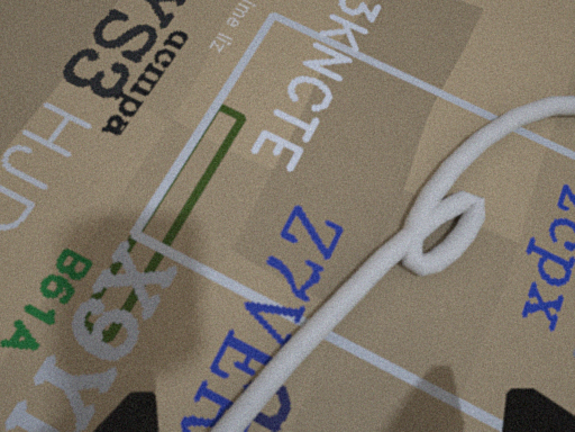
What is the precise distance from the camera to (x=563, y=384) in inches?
4.85

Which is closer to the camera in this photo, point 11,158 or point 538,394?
point 538,394

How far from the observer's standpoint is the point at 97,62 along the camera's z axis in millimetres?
143

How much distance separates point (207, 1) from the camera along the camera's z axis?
0.153 m

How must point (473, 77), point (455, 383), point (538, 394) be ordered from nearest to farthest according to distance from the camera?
point (538, 394) → point (455, 383) → point (473, 77)

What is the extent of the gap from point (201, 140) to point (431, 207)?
0.076 m

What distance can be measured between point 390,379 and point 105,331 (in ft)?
0.271

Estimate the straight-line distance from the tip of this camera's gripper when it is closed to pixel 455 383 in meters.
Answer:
0.046

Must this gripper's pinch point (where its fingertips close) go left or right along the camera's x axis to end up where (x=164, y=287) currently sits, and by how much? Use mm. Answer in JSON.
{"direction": "left", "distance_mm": 46}

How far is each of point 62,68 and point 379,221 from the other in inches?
4.61

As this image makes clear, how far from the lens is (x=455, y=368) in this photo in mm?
122

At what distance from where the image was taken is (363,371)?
121 millimetres

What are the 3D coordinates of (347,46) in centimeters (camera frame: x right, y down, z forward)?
(2.2, -6.1, 15.1)

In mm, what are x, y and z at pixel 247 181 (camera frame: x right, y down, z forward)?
(-13, -11, 134)

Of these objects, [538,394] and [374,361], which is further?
[374,361]

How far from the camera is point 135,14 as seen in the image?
0.149 m

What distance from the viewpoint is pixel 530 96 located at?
0.150 meters

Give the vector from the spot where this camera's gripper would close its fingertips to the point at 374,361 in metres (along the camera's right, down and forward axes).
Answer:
(0.015, -0.004, 0.025)

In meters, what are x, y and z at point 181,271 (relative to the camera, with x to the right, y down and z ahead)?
(-0.032, 0.017, 0.125)

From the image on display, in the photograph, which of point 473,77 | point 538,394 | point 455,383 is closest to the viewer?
point 538,394

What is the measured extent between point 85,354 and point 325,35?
0.426 feet

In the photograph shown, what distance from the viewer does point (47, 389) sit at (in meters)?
0.114

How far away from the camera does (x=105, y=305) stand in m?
0.121

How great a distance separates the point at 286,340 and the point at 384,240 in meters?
0.043

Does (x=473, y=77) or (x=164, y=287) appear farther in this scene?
(x=473, y=77)
